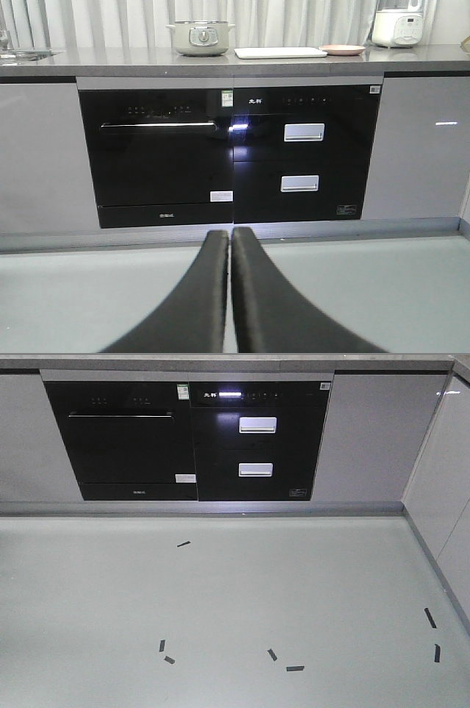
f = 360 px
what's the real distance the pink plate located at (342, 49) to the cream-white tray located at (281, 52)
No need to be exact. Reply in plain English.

From the pink plate located at (342, 49) to the cream-white tray located at (281, 52) it is 0.3 m.

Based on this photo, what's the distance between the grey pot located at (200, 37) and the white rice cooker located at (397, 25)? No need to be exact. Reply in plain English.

The 3D distance between the grey pot located at (200, 37) and the white rice cooker located at (397, 25) comes to 1.0 m.

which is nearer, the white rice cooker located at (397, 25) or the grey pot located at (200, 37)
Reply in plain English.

The nearer to the camera, of the white rice cooker located at (397, 25) and the grey pot located at (200, 37), is the grey pot.

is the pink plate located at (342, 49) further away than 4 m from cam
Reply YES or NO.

NO

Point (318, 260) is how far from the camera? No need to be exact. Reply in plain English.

The distance between the camera and point (318, 260) comes out to 1.6 m.

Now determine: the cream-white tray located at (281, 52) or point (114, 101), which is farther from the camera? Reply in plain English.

Of the cream-white tray located at (281, 52) and point (114, 101), the more remote from the camera is the cream-white tray located at (281, 52).

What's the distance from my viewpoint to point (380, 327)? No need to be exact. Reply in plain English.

Point (380, 327) sits 1.2 m from the camera.

